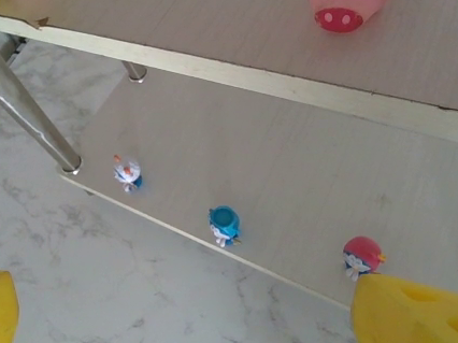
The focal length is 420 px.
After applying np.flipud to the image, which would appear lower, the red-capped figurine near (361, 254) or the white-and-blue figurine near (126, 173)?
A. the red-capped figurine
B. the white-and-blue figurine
B

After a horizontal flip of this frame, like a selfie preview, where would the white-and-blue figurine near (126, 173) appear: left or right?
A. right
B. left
A

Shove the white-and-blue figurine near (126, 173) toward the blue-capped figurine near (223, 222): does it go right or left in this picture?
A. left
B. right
B

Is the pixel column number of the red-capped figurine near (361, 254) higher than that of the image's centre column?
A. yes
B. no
A

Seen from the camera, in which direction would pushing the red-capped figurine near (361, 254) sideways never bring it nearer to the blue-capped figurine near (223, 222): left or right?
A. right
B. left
A

